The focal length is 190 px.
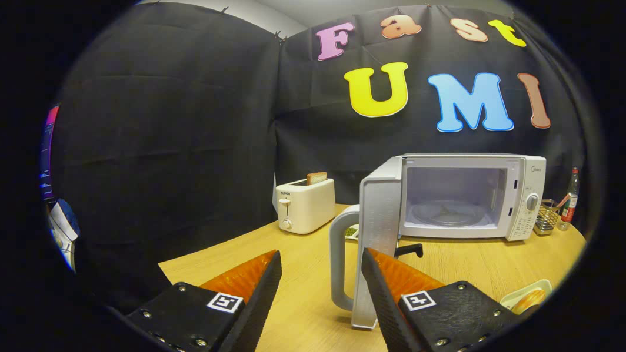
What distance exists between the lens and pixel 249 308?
0.066 metres

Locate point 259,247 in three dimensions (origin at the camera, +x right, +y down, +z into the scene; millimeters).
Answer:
(-153, 230, 493)

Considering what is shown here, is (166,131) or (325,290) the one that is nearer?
(325,290)

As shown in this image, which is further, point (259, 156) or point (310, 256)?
point (259, 156)

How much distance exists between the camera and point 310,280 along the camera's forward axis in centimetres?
33.0

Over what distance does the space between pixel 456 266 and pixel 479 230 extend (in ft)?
0.470

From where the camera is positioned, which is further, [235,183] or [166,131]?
[235,183]

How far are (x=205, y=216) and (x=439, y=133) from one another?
1.035 m

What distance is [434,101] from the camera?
1.993 ft

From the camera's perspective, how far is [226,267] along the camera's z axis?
38.0 cm

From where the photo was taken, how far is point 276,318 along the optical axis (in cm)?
21.8

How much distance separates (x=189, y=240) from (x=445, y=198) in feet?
3.351

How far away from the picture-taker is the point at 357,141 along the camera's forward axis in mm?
827

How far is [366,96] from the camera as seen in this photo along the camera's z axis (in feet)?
2.542

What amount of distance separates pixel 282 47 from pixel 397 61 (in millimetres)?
800

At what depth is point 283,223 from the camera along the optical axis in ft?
1.886

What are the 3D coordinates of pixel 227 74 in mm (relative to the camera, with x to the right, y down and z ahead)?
(-425, -567, 750)

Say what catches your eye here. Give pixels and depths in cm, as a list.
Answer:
- table (306,310): 23.8 cm
- microwave (470,193): 50.4 cm
